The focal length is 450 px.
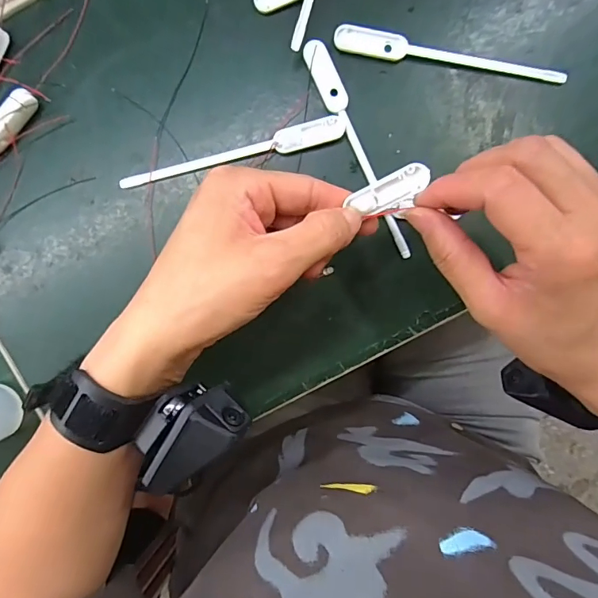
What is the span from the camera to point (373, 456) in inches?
12.33

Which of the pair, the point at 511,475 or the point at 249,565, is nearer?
the point at 249,565

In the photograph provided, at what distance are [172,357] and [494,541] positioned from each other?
7.33 inches

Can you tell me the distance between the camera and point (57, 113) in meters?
0.28

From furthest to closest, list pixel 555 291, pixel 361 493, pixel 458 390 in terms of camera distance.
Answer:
pixel 458 390 > pixel 361 493 > pixel 555 291

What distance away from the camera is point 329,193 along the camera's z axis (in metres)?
0.23

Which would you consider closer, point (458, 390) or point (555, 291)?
point (555, 291)

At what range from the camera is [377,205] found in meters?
0.23

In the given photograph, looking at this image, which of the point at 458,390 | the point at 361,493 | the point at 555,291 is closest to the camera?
the point at 555,291

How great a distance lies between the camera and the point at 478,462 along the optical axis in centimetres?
30.0

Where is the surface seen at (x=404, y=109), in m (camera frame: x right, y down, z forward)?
(0.067, -0.121, 0.286)

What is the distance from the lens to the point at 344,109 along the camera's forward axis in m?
0.28

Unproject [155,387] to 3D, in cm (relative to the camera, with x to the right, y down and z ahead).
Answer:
(-6.9, 4.3, 21.5)

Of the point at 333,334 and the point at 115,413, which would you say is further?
the point at 333,334

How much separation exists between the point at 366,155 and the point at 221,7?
12.9 cm

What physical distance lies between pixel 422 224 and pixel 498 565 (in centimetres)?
16.9

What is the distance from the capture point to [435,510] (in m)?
0.25

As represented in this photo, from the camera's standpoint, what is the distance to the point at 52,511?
0.24m

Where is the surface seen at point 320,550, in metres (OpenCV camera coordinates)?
(0.012, 0.134, 0.239)

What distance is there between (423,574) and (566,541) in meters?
0.08

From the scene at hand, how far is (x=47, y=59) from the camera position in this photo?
0.28 meters

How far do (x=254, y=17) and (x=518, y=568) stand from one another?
33.9 centimetres

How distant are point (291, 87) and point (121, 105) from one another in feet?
0.36
